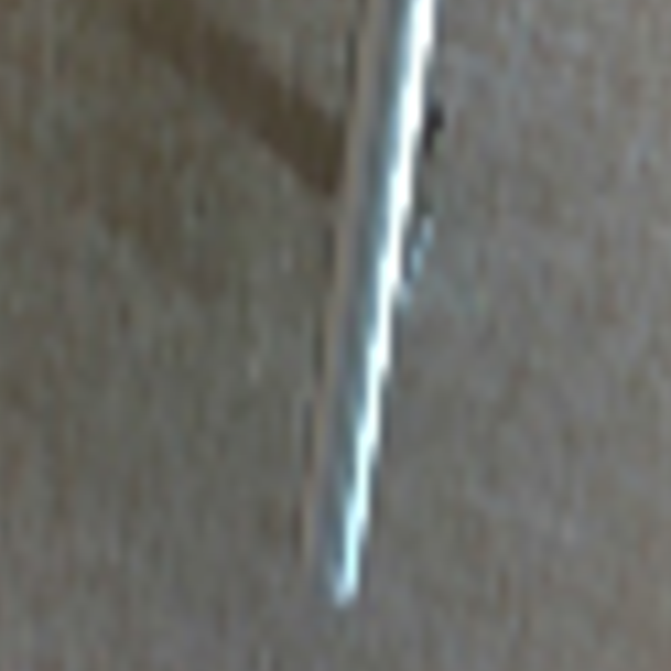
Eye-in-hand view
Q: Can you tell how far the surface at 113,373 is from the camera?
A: Its depth is about 25.4 cm.
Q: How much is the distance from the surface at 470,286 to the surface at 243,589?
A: About 7.4 cm.
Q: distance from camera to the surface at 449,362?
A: Roughly 23.5 cm from the viewpoint.
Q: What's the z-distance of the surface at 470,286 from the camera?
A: Its depth is about 22.7 cm.
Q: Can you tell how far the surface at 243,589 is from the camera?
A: 27.0 cm or so.
